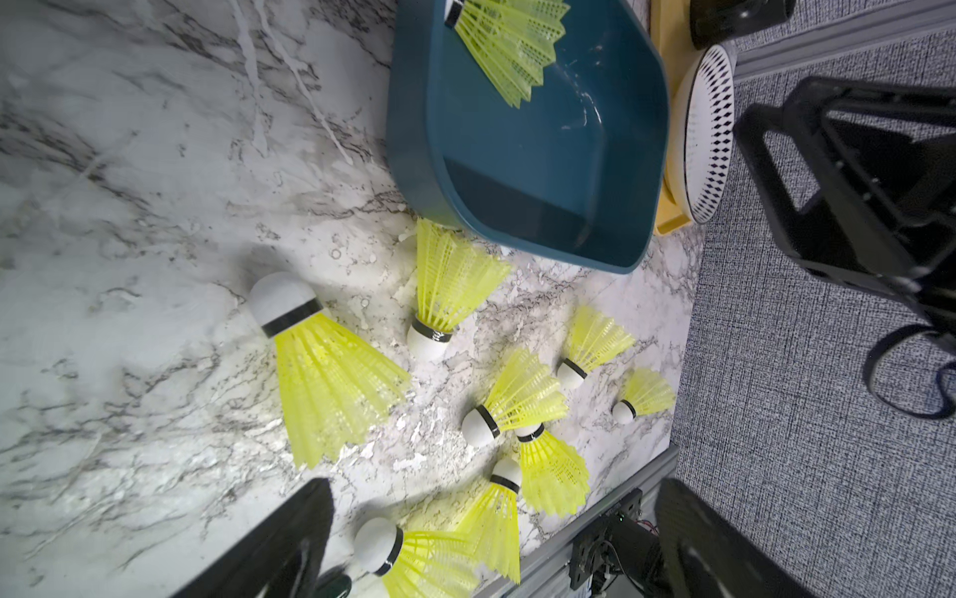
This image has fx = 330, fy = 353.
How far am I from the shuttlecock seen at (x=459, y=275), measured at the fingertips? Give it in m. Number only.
0.110
